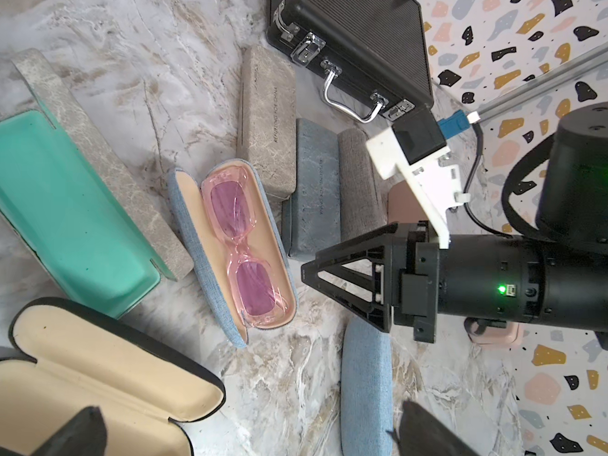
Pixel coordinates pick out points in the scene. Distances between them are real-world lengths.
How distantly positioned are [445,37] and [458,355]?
0.573 m

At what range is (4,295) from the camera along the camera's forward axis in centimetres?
18.3

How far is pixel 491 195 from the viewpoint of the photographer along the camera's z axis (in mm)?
860

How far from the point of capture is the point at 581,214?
0.191m

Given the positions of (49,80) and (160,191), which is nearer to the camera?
(49,80)

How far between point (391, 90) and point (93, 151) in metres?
0.447

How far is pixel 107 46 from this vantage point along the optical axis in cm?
27.3

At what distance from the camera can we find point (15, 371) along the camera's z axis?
0.177 metres

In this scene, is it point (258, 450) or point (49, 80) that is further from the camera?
point (258, 450)

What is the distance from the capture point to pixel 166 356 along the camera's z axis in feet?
0.668

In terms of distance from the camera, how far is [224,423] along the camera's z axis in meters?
0.271

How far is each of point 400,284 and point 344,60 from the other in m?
0.338

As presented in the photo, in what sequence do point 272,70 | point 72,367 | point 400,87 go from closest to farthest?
point 72,367, point 272,70, point 400,87

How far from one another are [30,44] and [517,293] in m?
0.402

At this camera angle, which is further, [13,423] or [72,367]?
[72,367]

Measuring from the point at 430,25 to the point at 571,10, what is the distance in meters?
0.234

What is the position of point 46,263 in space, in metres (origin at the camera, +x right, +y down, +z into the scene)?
(-0.186, 0.023, 0.194)

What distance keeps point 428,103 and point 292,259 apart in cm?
35.8

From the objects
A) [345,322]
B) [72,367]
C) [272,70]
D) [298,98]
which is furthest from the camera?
[298,98]

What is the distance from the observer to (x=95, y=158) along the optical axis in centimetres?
17.3

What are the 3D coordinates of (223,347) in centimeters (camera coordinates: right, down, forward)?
(-7.8, 10.9, 28.5)

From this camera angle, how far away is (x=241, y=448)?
277 millimetres

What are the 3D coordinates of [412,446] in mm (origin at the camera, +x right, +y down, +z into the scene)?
(29, 55, 87)
